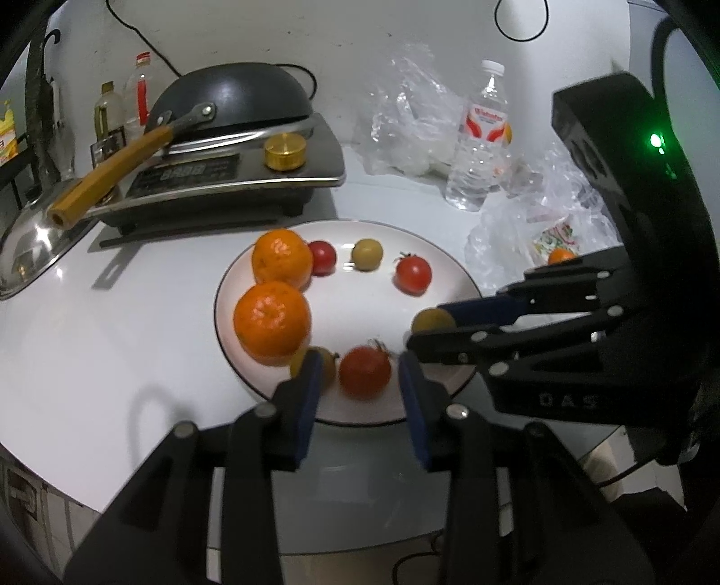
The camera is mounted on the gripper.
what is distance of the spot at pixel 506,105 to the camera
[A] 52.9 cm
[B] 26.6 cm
B
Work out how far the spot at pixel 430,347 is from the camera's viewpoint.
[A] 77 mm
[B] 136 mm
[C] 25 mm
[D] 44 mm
B
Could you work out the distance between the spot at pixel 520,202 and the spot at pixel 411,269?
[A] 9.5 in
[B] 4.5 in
A
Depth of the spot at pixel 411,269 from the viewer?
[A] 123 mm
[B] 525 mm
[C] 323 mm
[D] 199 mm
D
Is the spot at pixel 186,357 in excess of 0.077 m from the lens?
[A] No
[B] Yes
B
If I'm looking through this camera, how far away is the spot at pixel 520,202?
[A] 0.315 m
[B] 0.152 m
A
